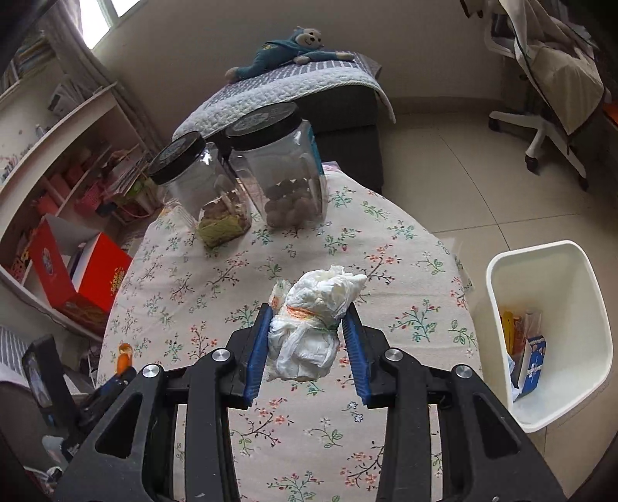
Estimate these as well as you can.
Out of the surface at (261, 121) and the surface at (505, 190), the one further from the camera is the surface at (505, 190).
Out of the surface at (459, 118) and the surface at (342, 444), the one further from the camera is the surface at (459, 118).
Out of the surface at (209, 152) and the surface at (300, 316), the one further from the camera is the surface at (209, 152).
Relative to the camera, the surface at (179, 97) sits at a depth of 891 mm.
